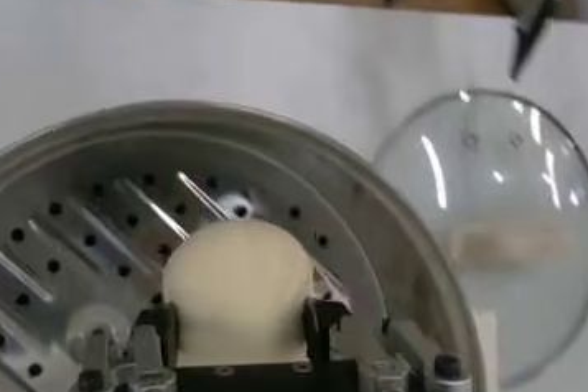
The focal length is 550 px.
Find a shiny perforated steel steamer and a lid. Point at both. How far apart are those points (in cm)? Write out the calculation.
Shiny perforated steel steamer: pixel (22, 266), depth ≈ 27.7 cm
Lid: pixel (483, 163), depth ≈ 51.3 cm
Gap in the image plane ≈ 35.6 cm
Depth gap = 51.3 − 27.7 = 23.6 cm
Distance = √(gap in the image plane² + depth gap²) = √(35.6² + 23.6²) = 42.7 cm
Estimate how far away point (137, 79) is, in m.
0.453
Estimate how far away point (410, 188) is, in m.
0.490
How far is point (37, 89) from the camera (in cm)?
43.0
